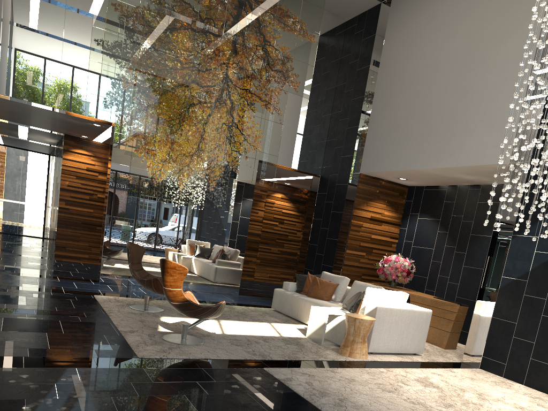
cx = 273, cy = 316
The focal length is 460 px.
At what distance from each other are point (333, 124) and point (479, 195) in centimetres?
349

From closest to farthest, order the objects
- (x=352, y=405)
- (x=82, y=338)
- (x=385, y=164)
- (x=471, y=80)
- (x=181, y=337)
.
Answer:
(x=352, y=405) → (x=82, y=338) → (x=181, y=337) → (x=471, y=80) → (x=385, y=164)

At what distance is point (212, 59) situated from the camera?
761 cm

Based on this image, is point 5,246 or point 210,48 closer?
point 210,48

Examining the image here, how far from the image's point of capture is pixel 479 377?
5905 millimetres

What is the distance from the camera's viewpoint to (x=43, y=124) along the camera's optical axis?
936cm

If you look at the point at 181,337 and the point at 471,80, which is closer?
the point at 181,337

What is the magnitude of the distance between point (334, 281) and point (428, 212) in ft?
8.92

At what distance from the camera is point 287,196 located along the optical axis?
1310 centimetres

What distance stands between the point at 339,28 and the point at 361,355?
7.44 meters

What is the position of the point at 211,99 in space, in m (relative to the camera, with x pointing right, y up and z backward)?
(-1.05, 3.64, -7.75)

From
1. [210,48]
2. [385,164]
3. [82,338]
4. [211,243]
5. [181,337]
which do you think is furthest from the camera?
[211,243]

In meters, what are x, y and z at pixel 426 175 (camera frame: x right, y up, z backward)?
(2.67, 2.47, -8.10)

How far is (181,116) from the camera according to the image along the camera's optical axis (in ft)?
24.9

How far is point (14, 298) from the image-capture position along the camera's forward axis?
6.04 meters

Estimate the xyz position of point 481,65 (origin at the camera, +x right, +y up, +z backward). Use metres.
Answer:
(3.00, 3.63, -6.67)

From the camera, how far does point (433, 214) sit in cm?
894

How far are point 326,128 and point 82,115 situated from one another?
4.89m

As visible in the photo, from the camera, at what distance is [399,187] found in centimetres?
945

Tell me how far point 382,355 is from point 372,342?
28cm

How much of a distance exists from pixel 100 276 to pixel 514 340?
683cm

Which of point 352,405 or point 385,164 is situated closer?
point 352,405

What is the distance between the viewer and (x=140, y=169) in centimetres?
834
